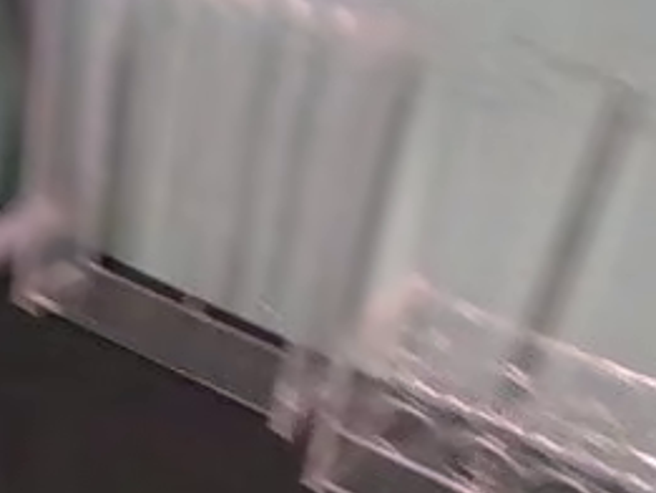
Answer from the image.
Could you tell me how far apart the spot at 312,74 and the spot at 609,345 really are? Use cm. About 18.0 centimeters, straight-line.
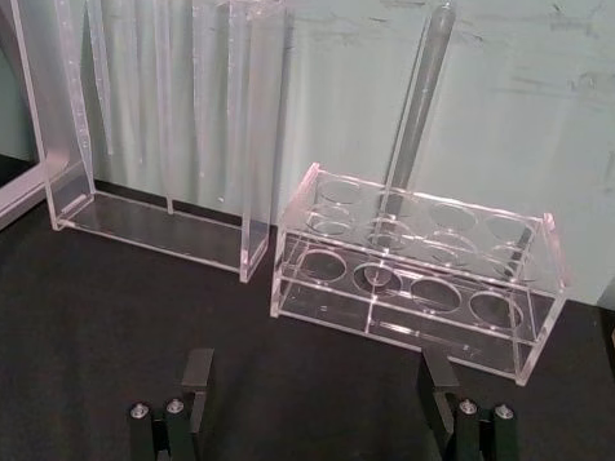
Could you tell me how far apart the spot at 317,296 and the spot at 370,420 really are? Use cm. About 8.9 centimeters, straight-line.
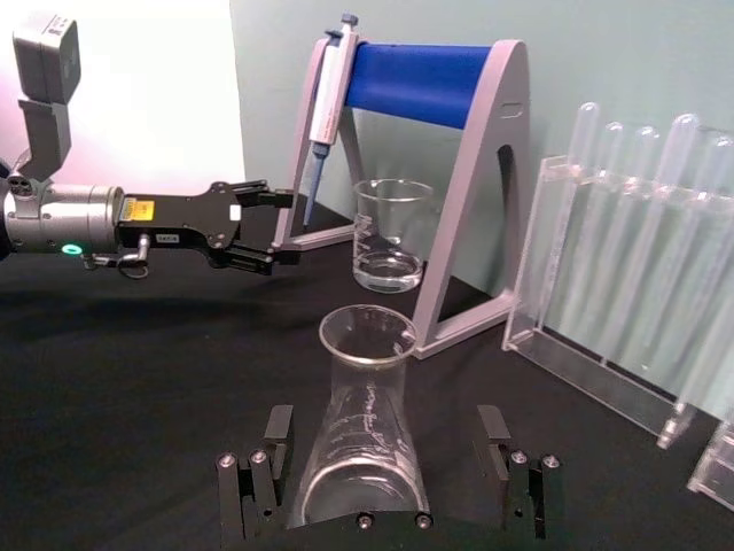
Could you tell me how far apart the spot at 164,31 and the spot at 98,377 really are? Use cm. About 79.4 centimeters, straight-line.
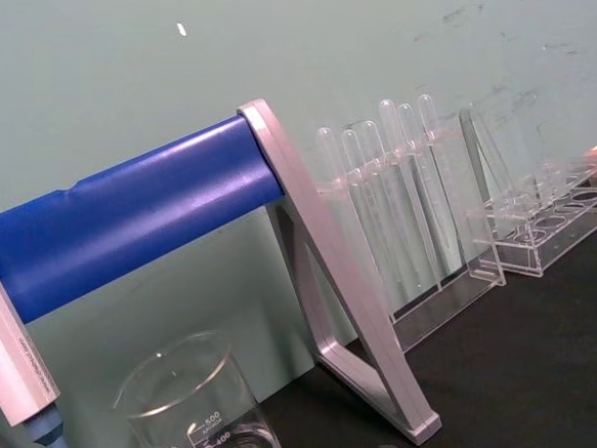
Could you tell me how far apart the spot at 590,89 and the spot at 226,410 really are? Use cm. About 74.3 centimeters, straight-line.
